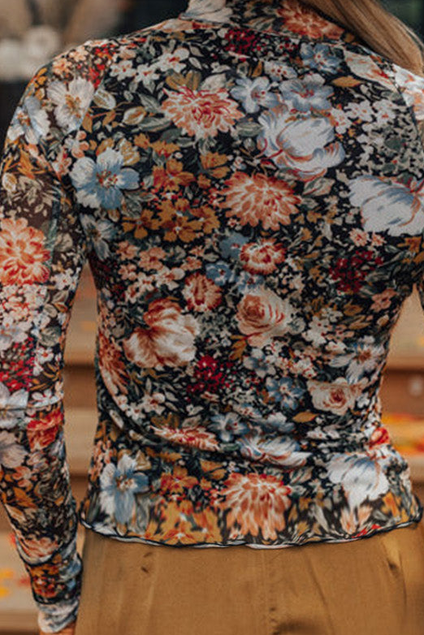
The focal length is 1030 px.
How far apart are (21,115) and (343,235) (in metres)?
0.28

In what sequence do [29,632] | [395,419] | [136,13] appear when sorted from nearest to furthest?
[29,632], [395,419], [136,13]

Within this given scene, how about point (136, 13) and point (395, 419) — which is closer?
point (395, 419)

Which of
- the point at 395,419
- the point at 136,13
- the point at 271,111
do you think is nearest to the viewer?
the point at 271,111

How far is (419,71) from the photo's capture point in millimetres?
887

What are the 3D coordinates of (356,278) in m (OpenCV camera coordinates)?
(0.12, -0.03, 0.84)

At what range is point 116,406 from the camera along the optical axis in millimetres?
914

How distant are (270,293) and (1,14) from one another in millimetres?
3190

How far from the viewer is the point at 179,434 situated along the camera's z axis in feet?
2.89

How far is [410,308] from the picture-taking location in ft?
12.0

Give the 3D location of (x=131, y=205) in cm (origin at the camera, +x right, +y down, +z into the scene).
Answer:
(-6, -9, 82)

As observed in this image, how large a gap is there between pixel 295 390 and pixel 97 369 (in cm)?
20

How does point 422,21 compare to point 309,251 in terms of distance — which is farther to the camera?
point 422,21

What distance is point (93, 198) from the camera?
827 mm

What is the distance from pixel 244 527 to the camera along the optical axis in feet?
2.88

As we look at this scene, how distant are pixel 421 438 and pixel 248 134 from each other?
187 centimetres

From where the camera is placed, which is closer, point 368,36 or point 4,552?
point 368,36

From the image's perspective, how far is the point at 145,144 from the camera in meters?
0.81

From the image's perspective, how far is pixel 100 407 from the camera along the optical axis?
948 mm

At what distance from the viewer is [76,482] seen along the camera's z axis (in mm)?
2388

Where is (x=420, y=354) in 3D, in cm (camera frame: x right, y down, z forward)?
(55, 10, 273)

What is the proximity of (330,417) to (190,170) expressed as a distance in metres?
0.25

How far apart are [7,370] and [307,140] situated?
32 centimetres
